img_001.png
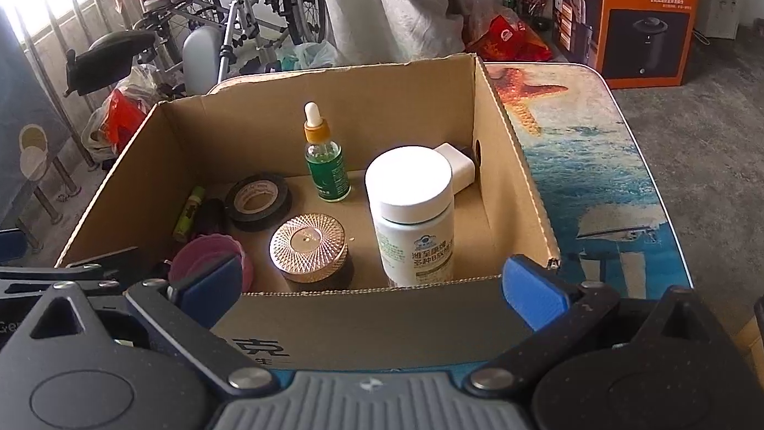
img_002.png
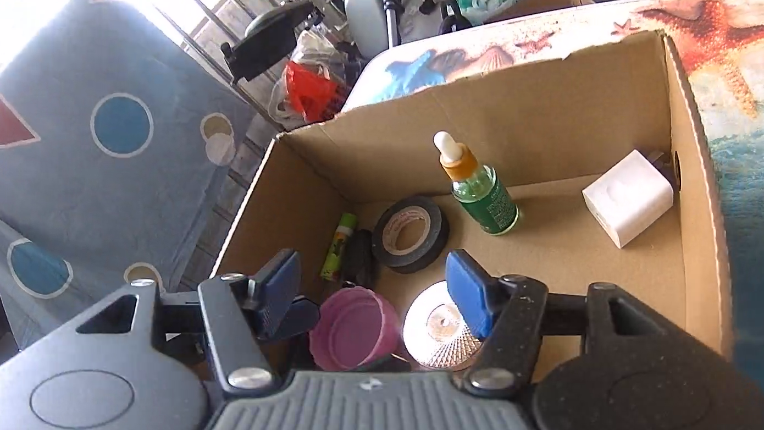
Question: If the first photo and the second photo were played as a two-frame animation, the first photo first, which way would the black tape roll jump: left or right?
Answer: Right

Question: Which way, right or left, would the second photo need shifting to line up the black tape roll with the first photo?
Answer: Left

